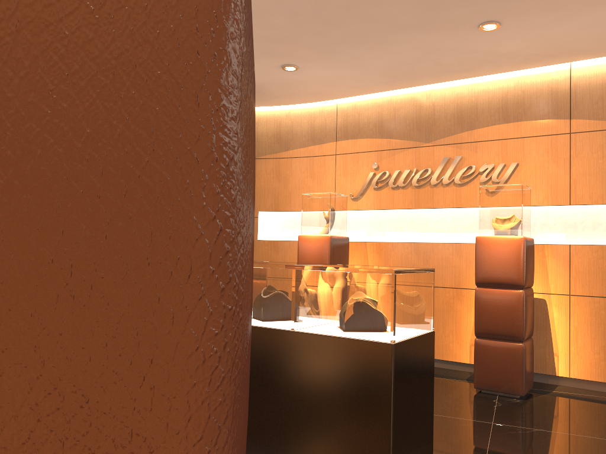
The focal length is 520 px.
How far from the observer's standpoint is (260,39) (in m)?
4.99

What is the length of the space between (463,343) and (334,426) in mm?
3511

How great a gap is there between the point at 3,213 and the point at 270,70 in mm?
5860

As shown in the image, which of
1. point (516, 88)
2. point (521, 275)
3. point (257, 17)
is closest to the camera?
point (257, 17)

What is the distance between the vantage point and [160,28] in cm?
26

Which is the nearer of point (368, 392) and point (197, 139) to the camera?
point (197, 139)

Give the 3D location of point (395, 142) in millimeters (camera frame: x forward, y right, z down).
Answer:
(6491, 1138, -1043)

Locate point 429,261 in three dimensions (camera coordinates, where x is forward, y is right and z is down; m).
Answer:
(6.16, 1.49, 0.41)

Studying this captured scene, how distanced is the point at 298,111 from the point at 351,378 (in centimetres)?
511

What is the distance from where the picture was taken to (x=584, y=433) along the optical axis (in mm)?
3922

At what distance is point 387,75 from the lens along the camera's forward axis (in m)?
5.92

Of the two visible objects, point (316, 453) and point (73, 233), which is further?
point (316, 453)

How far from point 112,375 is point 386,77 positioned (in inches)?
240

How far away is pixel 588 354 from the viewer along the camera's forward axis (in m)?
5.22

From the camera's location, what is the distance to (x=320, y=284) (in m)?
2.91

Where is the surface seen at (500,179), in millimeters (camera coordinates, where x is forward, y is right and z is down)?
(5732, 2162, -520)

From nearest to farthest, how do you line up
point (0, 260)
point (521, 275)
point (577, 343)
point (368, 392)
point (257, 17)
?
point (0, 260)
point (368, 392)
point (257, 17)
point (521, 275)
point (577, 343)

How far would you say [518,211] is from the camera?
4924mm

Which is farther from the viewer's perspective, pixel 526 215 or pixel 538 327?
pixel 538 327

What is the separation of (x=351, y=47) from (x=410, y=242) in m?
2.41

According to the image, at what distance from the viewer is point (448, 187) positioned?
609 centimetres

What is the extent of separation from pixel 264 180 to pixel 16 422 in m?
7.18

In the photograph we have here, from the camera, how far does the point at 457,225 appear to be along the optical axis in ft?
19.7
